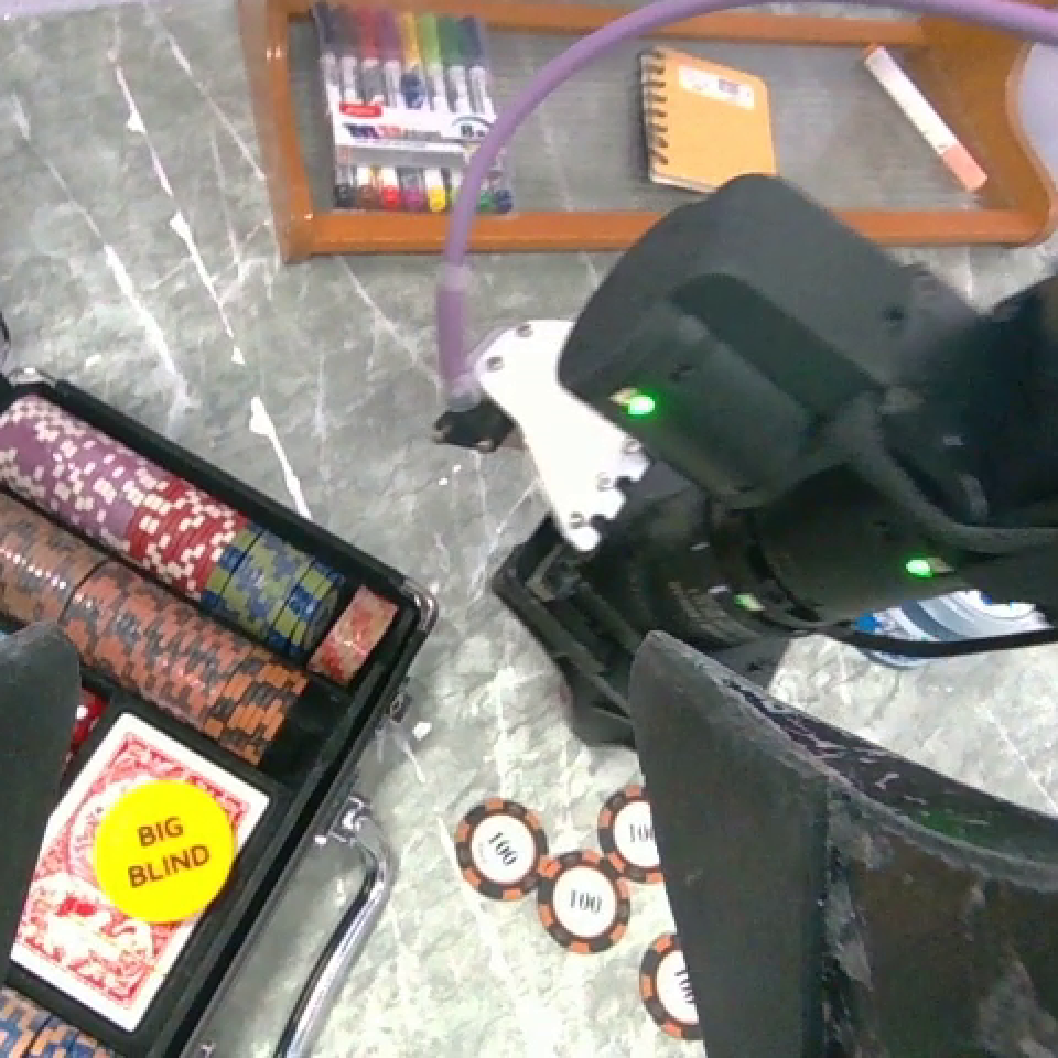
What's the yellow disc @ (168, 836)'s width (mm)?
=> 47 mm.
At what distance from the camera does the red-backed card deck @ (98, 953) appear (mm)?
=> 326 mm.
